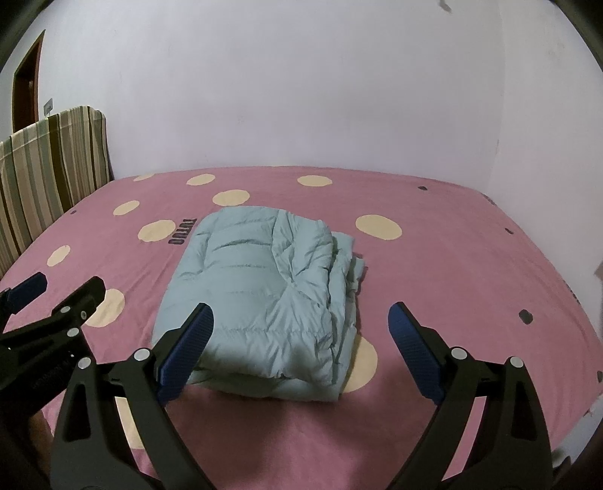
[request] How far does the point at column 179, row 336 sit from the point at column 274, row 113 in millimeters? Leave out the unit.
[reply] 837
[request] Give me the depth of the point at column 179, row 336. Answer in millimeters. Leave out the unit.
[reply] 80
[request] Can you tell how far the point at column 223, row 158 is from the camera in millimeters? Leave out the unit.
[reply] 848
